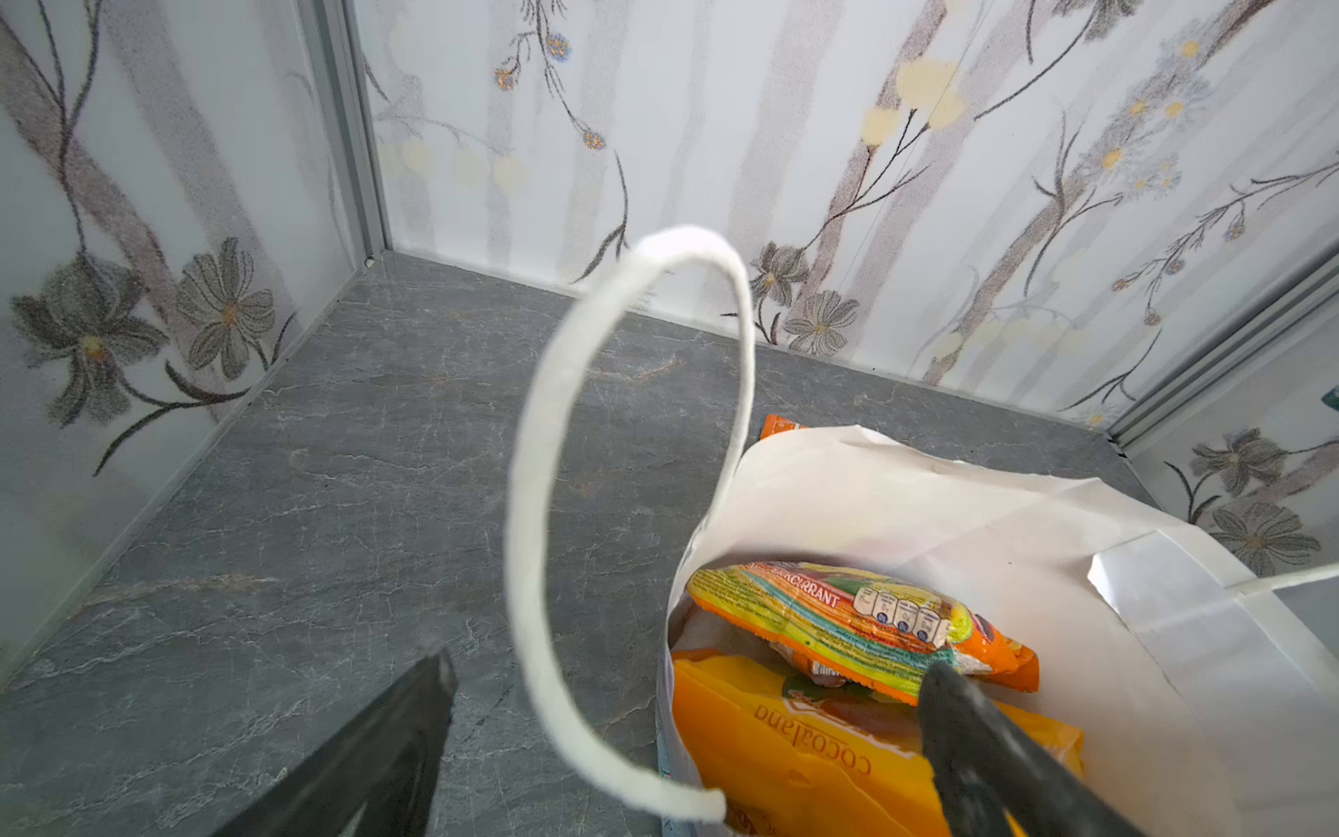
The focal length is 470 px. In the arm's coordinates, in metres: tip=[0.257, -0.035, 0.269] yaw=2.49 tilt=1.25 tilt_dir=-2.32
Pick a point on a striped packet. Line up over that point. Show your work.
Striped packet: pixel (834, 616)
Going straight down, the gripper lands at: (550, 828)
Gap right in the picture ≈ 0.093 m
Gap up in the picture ≈ 0.053 m
Picture right, in the arm's axes = (cos(yaw), sin(yaw)) = (cos(2.49), sin(2.49)) = (-0.795, 0.606)
Picture up, in the arm's axes = (-sin(yaw), cos(yaw)) = (-0.606, -0.795)
Move = gap right × picture right + gap up × picture up = 0.093 × (-0.795, 0.606) + 0.053 × (-0.606, -0.795) = (-0.106, 0.014) m
New position = tip + move = (0.257, -0.035) + (-0.106, 0.014) = (0.151, -0.021) m
Length of the move = √((-0.106)² + 0.014²) = 0.107 m
Lined up before moving (within 0.02 m)? 0.107 ≥ 0.02, so no
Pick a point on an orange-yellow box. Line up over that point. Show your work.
Orange-yellow box: pixel (797, 761)
Going straight down, the gripper lands at: (550, 828)
Gap right in the picture ≈ 0.059 m
Gap up in the picture ≈ 0.001 m
Picture right, in the arm's axes = (cos(yaw), sin(yaw)) = (cos(2.49), sin(2.49)) = (-0.795, 0.606)
Picture up, in the arm's axes = (-sin(yaw), cos(yaw)) = (-0.606, -0.795)
Move = gap right × picture right + gap up × picture up = 0.059 × (-0.795, 0.606) + 0.001 × (-0.606, -0.795) = (-0.048, 0.035) m
New position = tip + move = (0.257, -0.035) + (-0.048, 0.035) = (0.209, 0.000) m
Length of the move = √((-0.048)² + 0.035²) = 0.059 m
Lined up before moving (within 0.02 m)? 0.059 ≥ 0.02, so no
